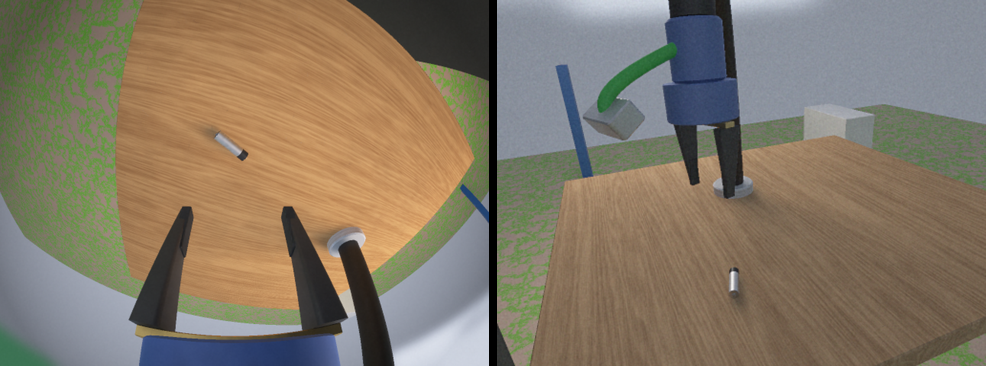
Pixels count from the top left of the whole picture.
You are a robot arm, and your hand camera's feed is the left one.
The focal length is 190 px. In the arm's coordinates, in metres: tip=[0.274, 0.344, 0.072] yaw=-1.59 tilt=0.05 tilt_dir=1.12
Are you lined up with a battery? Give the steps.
Battery: at (231, 146)
Where the gripper would land: (242, 134)
Offset right in the picture ≈ -0.015 m
Offset up in the picture ≈ -0.010 m
Picture right, in the arm's axes = (cos(yaw), sin(yaw)) = (cos(-1.59), sin(-1.59)) = (-0.019, -1.000)
Picture up, in the arm's axes = (-sin(yaw), cos(yaw)) = (1.000, -0.019)
Move = offset right * picture right + offset up * picture up = -0.015 * (-0.019, -1.000) + (-0.010) * (1.000, -0.019) = (-0.010, 0.015) m
Target = tip + move = (0.274, 0.344) + (-0.010, 0.015) = (0.264, 0.359) m
Distance to move = sqrt((-0.010)^2 + 0.015^2) = 0.018 m
Lined up (within 0.02 m)? 0.018 < 0.02, so yes
